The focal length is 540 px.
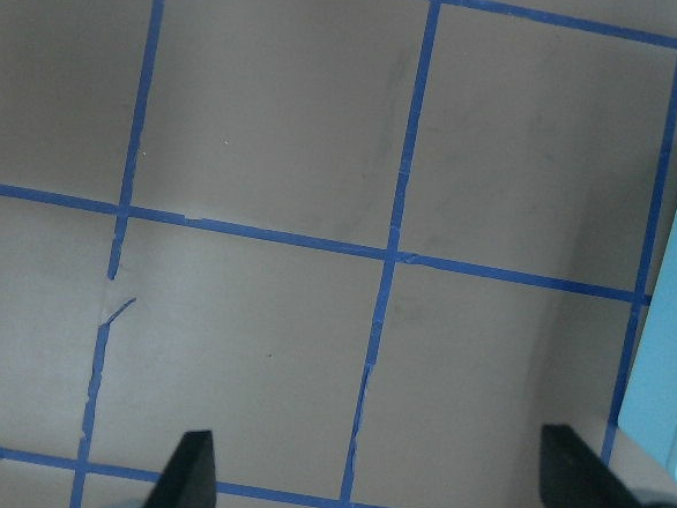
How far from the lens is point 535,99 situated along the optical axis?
1.617 feet

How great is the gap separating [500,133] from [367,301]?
19.7cm

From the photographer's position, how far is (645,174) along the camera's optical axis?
501 mm

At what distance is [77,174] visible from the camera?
0.481 metres

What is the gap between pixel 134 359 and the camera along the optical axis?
19.38 inches

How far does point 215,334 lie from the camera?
494 mm

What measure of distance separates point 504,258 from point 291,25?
28.7 centimetres

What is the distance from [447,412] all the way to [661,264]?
24.4 cm

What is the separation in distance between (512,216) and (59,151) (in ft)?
1.364

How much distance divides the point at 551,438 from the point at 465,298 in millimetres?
368

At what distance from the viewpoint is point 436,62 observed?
1.599 feet

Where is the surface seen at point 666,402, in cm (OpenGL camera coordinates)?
(27.4, -12.4, -45.2)

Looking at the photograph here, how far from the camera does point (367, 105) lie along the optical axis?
48.7 centimetres

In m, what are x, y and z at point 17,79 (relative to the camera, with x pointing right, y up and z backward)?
(-0.286, 0.156, -0.474)

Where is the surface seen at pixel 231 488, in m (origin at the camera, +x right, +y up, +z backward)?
(-0.099, -0.219, -0.502)

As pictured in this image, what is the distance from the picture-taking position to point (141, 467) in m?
0.498

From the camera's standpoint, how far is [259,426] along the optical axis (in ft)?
1.640

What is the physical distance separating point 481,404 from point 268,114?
33.3 cm
